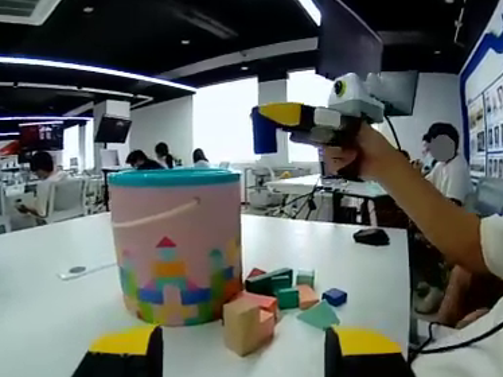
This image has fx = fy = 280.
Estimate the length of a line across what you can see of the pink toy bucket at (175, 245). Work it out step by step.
Actual span ~ 17.3 cm
Edges: (116, 250), (241, 244)
Span in the image = sqrt((241 - 116)**2 + (250 - 244)**2) = 125 px
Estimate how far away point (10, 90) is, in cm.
400.5
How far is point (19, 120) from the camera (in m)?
5.147
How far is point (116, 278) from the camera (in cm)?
50.7
